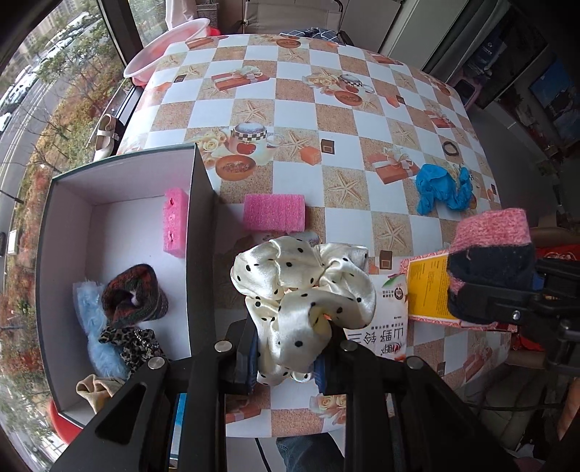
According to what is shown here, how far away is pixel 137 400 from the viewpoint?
0.160 ft

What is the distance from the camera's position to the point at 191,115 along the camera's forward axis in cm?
28.3

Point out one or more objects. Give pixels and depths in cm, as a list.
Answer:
- pink foam block (176, 222): 20.6 cm
- blue crumpled glove (444, 186): 27.2 cm
- leopard-print scrunchie (127, 339): 17.9 cm
- cream polka-dot scrunchie (301, 287): 8.8 cm
- open box (119, 173): 18.4 cm
- checkered table (363, 119): 31.3 cm

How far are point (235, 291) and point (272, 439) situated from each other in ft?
0.677

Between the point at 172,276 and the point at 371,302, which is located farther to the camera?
the point at 172,276

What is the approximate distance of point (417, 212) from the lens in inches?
11.42

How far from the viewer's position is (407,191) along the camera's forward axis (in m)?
0.295

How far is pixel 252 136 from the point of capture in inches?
11.21

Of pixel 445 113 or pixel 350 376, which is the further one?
pixel 445 113

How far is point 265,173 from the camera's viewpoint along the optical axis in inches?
10.84

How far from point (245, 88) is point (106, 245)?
32.8 cm

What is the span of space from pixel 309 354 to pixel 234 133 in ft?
0.992

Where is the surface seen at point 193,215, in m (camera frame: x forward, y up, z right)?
(0.168, 0.026, -0.073)

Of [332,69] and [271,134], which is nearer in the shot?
[271,134]

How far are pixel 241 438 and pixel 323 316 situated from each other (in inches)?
10.65

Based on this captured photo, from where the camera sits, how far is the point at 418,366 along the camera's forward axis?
0.203 ft

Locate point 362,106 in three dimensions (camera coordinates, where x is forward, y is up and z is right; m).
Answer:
(0.320, 0.249, 0.138)

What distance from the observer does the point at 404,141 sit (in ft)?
1.037
